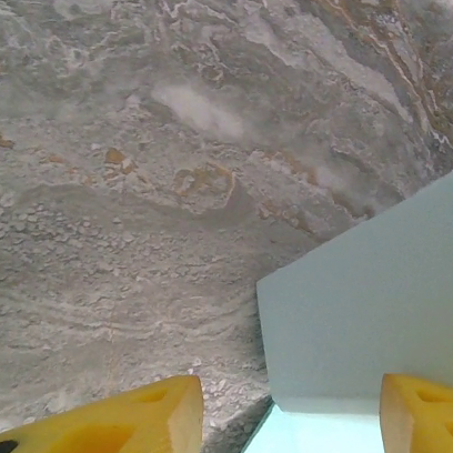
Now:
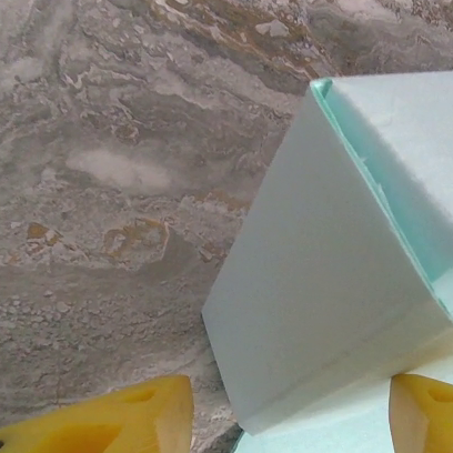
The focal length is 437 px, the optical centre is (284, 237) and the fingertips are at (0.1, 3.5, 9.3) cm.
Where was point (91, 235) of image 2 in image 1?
[164, 171]
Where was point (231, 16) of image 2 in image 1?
out of view
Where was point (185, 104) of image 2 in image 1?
[271, 57]
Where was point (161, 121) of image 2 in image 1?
[245, 69]
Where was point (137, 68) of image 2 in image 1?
[231, 9]
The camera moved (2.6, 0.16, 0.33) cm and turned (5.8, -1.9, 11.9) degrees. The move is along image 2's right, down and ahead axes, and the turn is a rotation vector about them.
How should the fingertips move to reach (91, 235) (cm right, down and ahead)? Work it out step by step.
In image 1: (164, 171)
Lens distortion: small
With the camera's turn undone = (164, 171) rotated by (-5.8, 1.9, -11.9) degrees = (174, 240)
Shift in x = 174 - 91 = 83 px
Pixels from centre = 174 - 284 = -110 px
Depth = (focal length * move right - pixels from centre * move ahead) / shift = (437 * 2.6 - (-110) * 0.33) / 83 = (1136.2 - (-36.3)) / 83 = 1172.5 / 83 = 14.1 cm
Right of the camera = (x - centre x) * depth / focal length = (91 - 284) * 14.1 / 437 = -6.2 cm
Down from the camera = (y - centre y) * depth / focal length = (235 - 237) * 14.1 / 437 = -0.1 cm
From the fingertips = (right, down, depth) - fingertips = (-6.2, -0.1, 14.1) - (0.1, 3.5, 9.3) = (-6.3, -3.6, 4.8) cm
Between the fingers? no
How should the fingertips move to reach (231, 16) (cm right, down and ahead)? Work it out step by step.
In image 1: out of view, so can't triangulate
Depth by eye ~ 18.6 cm
Right of the camera = (x - centre x) * depth / focal length = (231 - 284) * 18.6 / 437 = -2.3 cm
Down from the camera = (y - centre y) * depth / focal length = (16 - 237) * 18.6 / 437 = -9.4 cm
From the fingertips = (right, down, depth) - fingertips = (-2.3, -9.4, 18.6) - (0.1, 3.5, 9.3) = (-2.4, -12.9, 9.3) cm
Between the fingers? no
